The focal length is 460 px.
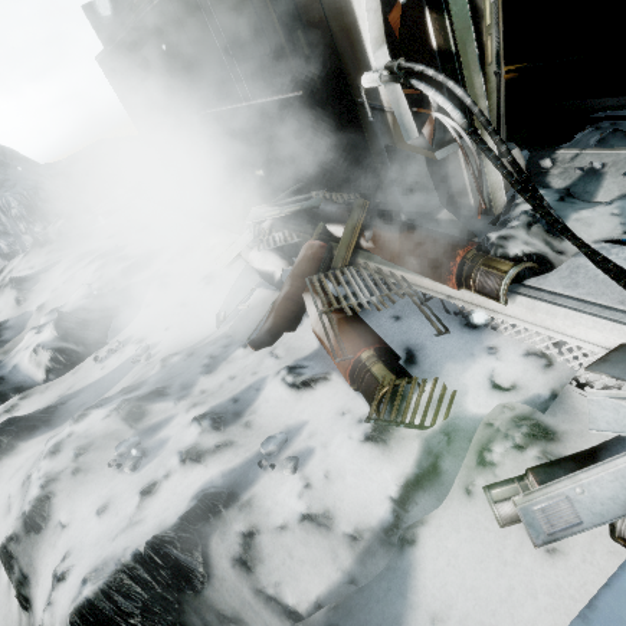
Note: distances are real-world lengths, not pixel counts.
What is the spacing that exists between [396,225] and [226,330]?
1839 millimetres

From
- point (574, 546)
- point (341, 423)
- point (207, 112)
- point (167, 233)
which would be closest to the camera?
point (574, 546)

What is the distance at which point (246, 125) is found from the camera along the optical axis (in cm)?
568

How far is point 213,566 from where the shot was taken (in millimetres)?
2491

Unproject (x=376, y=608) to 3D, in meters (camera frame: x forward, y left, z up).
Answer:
(2.27, -0.29, -1.39)

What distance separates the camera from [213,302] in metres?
5.00

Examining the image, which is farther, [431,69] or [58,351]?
[58,351]

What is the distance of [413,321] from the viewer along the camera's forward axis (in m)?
3.38

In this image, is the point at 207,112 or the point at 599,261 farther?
the point at 207,112

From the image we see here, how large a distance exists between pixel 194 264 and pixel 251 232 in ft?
4.30

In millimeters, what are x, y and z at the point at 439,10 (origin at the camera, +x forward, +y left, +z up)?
(2894, -788, 1909)

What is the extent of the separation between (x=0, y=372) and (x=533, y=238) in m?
5.71

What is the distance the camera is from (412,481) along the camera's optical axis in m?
2.57

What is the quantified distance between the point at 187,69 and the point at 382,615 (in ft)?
20.9

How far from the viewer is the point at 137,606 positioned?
2317 mm

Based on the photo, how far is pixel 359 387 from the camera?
9.52ft

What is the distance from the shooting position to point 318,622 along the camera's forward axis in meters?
2.32

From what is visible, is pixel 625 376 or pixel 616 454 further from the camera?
pixel 625 376

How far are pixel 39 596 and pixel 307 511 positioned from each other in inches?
66.6

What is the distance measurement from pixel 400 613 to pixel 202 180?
7.74 meters

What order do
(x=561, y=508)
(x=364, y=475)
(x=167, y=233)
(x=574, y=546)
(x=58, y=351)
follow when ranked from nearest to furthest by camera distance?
1. (x=561, y=508)
2. (x=574, y=546)
3. (x=364, y=475)
4. (x=58, y=351)
5. (x=167, y=233)

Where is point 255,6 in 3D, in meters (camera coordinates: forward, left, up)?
(4.07, 0.54, 2.81)

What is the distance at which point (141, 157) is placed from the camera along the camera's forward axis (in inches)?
587
